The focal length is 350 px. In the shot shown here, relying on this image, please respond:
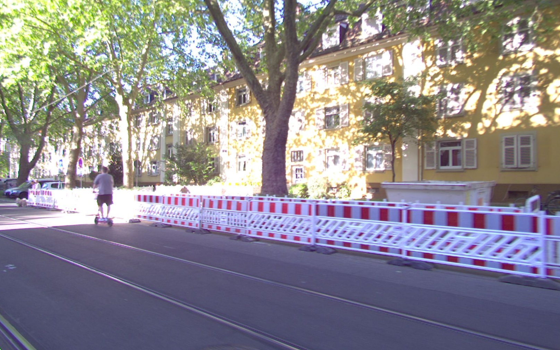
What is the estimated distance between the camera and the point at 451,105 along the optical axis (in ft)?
65.8

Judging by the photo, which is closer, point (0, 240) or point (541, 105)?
point (0, 240)

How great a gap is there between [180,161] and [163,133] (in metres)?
9.89

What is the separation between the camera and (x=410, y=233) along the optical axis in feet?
28.8

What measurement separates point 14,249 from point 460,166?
24.4m

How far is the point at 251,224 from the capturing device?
11.2 meters

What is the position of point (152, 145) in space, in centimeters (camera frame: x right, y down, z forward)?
(-1510, -344, 4040)

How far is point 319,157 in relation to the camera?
25.3 meters

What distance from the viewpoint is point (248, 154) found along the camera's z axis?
97.3 feet

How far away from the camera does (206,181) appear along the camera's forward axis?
30.9 meters

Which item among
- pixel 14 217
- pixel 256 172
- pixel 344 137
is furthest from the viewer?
pixel 256 172

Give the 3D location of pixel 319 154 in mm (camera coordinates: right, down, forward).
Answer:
(2799, -1410, 25304)

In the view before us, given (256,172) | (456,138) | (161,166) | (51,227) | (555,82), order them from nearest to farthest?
1. (51,227)
2. (555,82)
3. (456,138)
4. (256,172)
5. (161,166)

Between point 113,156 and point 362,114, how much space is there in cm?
3016

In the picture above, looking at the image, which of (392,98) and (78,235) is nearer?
(78,235)

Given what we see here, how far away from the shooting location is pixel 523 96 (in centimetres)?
1799

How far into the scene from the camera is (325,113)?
25.2 metres

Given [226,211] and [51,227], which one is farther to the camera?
[51,227]

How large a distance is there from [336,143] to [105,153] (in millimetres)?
36311

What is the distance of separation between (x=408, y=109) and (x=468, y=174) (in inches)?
210

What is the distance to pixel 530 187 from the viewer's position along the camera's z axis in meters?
17.8

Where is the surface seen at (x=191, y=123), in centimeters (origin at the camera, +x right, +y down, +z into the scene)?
(-924, -515, 3560)

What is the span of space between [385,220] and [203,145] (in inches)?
1115
